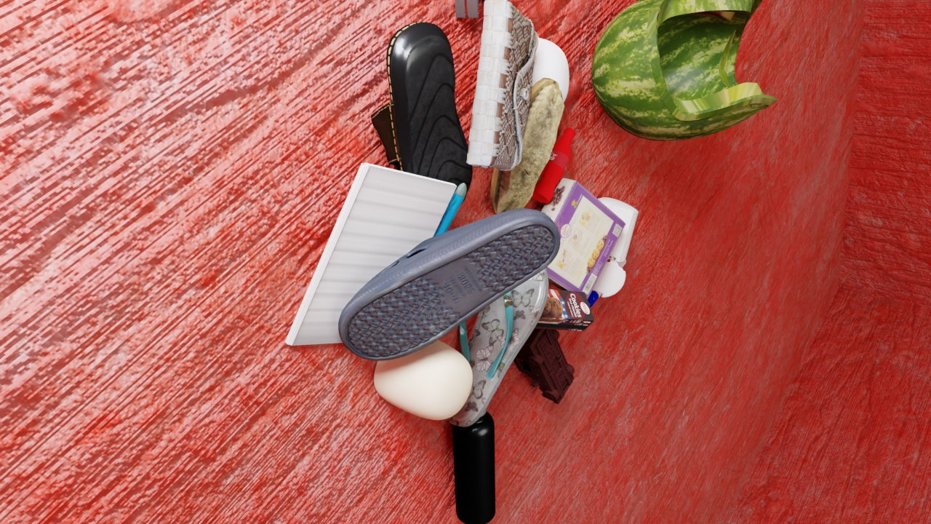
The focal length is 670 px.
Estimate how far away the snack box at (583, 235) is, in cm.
102.6
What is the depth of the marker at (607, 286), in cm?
121.7
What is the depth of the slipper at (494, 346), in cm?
91.2
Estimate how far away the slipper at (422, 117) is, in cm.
73.7
